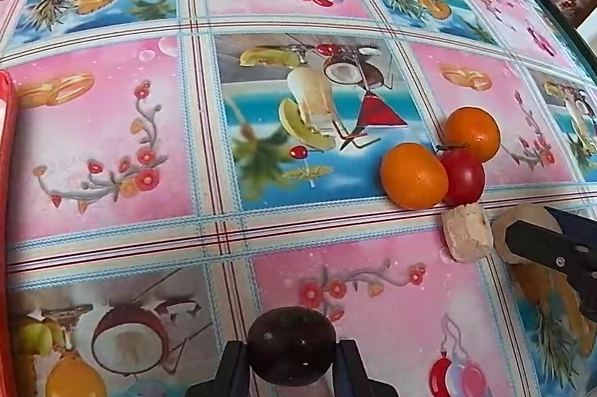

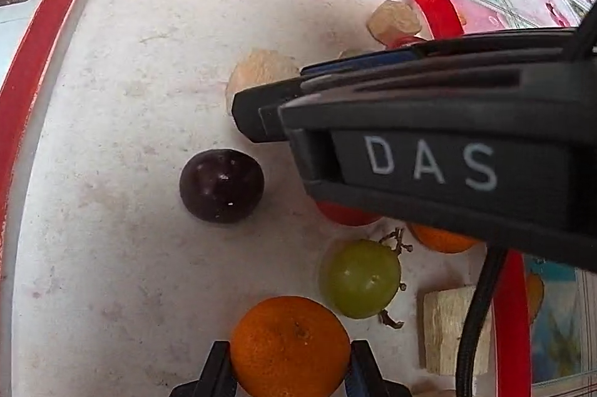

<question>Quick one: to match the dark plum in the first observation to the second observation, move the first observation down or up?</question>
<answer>Up.</answer>
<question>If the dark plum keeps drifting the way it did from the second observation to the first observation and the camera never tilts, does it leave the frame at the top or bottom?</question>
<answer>Bottom.</answer>
